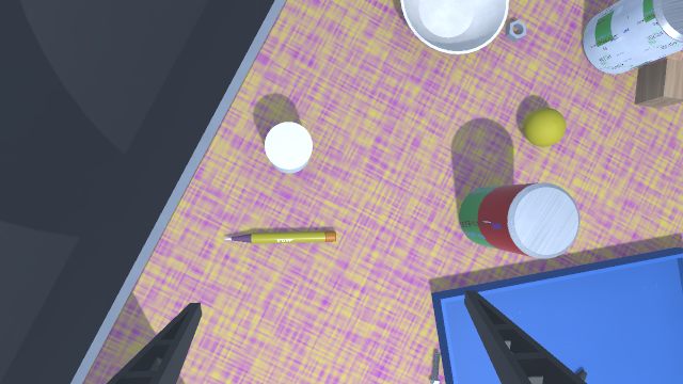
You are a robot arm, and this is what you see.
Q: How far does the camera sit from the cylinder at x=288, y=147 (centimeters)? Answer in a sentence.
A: The cylinder at x=288, y=147 sits 42 centimeters from the camera.
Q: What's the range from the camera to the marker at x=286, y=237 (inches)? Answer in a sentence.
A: The marker at x=286, y=237 lies at roughly 18 inches from the camera.
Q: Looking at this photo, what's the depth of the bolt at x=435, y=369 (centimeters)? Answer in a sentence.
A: Along the camera's viewing axis, the bolt at x=435, y=369 is 49 centimeters out.
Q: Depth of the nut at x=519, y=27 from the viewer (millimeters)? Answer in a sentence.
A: The nut at x=519, y=27 is at a depth of 508 millimeters.
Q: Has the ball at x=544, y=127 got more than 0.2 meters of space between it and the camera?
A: yep
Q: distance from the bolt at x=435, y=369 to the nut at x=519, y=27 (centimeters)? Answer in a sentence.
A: The actual distance between the bolt at x=435, y=369 and the nut at x=519, y=27 is close to 39 centimeters.
